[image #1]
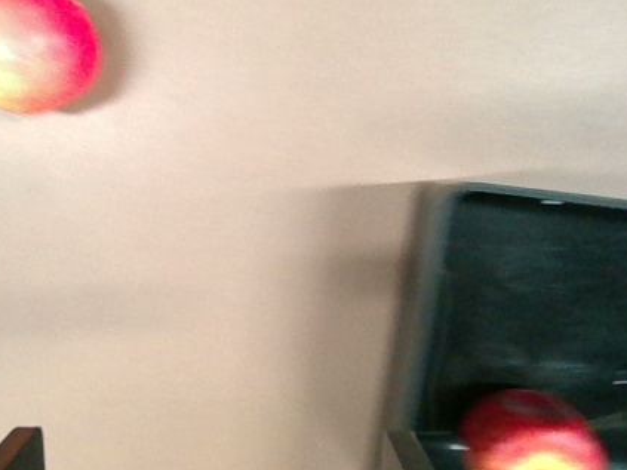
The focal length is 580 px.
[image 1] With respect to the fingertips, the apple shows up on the right side of the frame.
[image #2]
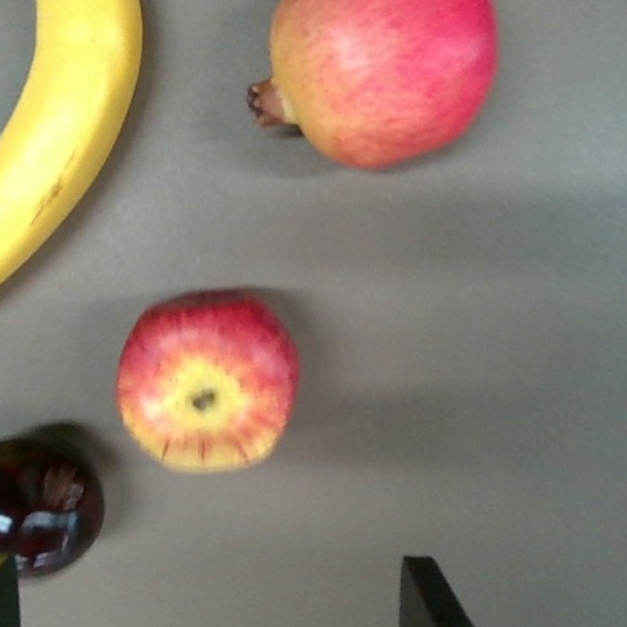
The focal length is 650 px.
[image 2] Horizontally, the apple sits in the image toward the left.
